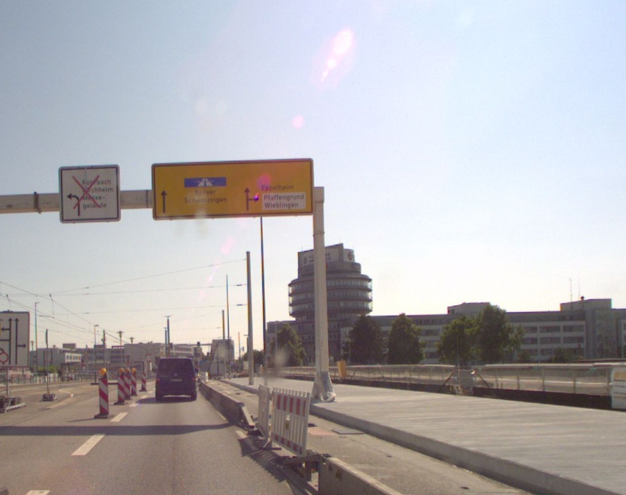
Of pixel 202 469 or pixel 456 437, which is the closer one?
pixel 202 469

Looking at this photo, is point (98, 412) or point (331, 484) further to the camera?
point (98, 412)

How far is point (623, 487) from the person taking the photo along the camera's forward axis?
6.50 meters

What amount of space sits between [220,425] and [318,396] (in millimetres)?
8589

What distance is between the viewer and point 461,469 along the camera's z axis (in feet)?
29.0

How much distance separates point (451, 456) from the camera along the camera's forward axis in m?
9.62

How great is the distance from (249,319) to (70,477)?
114 ft

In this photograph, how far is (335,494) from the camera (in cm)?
546

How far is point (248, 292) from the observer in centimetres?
4170

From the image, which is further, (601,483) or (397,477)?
(397,477)

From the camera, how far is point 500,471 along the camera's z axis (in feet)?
27.3

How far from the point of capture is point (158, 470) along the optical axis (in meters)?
7.30

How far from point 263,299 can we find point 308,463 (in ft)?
93.0

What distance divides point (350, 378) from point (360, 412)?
21.1 metres

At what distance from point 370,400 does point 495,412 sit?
520cm

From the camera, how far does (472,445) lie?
9.35 m

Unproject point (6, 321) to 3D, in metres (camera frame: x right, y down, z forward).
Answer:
(-10.74, 2.32, 18.13)

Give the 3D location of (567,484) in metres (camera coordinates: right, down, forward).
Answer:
(2.85, 2.70, 7.07)

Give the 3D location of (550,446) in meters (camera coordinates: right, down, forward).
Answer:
(3.43, 2.97, 9.23)

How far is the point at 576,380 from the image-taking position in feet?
55.9

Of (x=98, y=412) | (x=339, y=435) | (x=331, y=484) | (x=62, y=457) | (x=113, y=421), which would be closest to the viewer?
(x=331, y=484)

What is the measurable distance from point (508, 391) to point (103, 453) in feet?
48.6

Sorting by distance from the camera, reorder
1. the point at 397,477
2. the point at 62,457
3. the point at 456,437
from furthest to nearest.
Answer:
the point at 456,437 → the point at 62,457 → the point at 397,477
